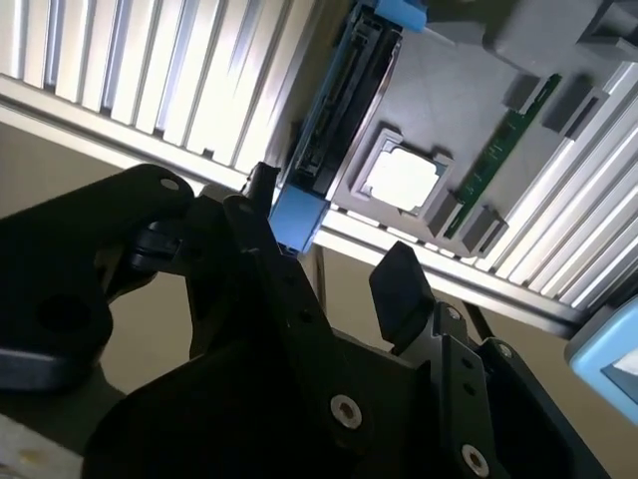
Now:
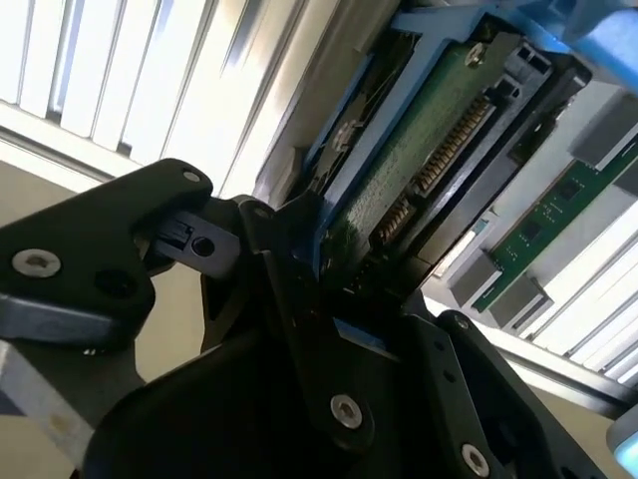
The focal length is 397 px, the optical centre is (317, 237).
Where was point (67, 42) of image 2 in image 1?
[115, 53]
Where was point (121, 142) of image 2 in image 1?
[155, 127]
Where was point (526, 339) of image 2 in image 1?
[489, 272]
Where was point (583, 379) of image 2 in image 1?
[541, 306]
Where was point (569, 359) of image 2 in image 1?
[528, 288]
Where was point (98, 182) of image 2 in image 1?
[139, 159]
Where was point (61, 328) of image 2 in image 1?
on the gripper
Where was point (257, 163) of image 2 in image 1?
[261, 136]
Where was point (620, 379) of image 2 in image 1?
[573, 304]
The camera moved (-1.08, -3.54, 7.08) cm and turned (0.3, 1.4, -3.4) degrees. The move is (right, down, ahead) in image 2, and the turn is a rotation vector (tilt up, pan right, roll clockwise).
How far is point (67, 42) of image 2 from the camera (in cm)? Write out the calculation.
Same point in image 1: (115, 53)
Lens distortion: small
Corrected for the turn = (115, 53) rotated by (-0.3, -1.4, 3.4) degrees = (115, 41)
Parallax in x = 115 - 67 = 48 px
Pixels from centre = 115 - 317 = -202 px
Depth = (focal length × move right - pixels from centre × move ahead) / parallax = (397 × (-1.08) - (-202) × 7.08) / 48 = (-428.76 - (-1430.16)) / 48 = 1001.4 / 48 = 20.9 cm
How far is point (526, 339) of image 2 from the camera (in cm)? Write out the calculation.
Same point in image 1: (489, 272)
Lens distortion: small
Corrected for the turn = (489, 272) rotated by (-0.3, -1.4, 3.4) degrees = (475, 283)
Parallax in y = 283 - 339 = -56 px
Pixels from centre = 283 - 237 = 46 px
Depth = (focal length × move down - pixels from centre × move ahead) / parallax = (397 × (-3.54) - 46 × 7.08) / (-56) = (-1405.38 - 325.68) / (-56) = -1731.06 / (-56) = 30.9 cm
